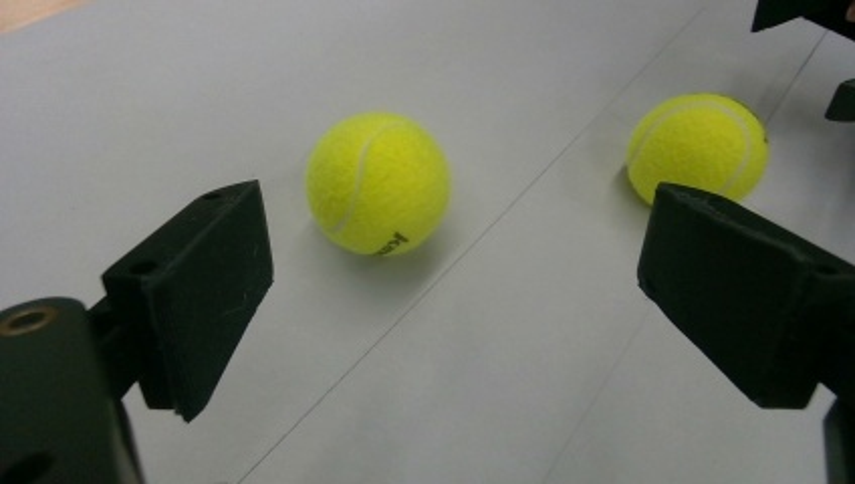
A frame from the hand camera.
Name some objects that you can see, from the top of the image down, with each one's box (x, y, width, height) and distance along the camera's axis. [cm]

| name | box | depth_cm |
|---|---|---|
| yellow tennis ball | [627, 93, 141, 111] | 21.5 |
| yellow tennis ball | [304, 113, 146, 143] | 17.5 |

